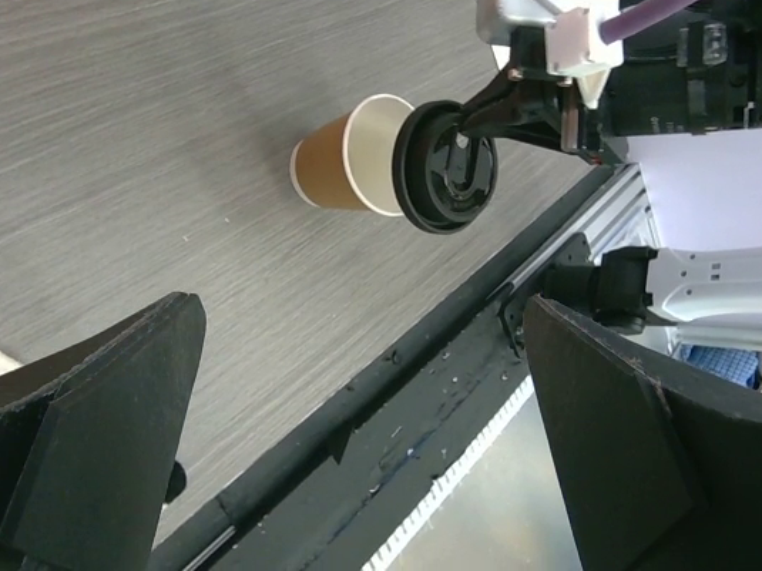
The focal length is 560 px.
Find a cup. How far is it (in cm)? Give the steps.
Pixel: (342, 164)
Opposite edges: (344, 208), (354, 109)
Size in the image = √((354 − 344)² + (208 − 109)²) = 100 px
Actual size ≈ 7.4 cm
Depth = focal length × actual size ÷ size in the image = 560 × 7.4 ÷ 100 = 41.4 cm
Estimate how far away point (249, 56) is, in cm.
43.8
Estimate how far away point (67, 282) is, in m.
0.347
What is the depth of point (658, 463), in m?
0.080
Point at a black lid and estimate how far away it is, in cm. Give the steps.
Pixel: (445, 171)
Opposite edges: (445, 101), (445, 232)
Size in the image = 232 − 101 = 131 px
Actual size ≈ 8.5 cm
Depth = focal length × actual size ÷ size in the image = 560 × 8.5 ÷ 131 = 36.3 cm
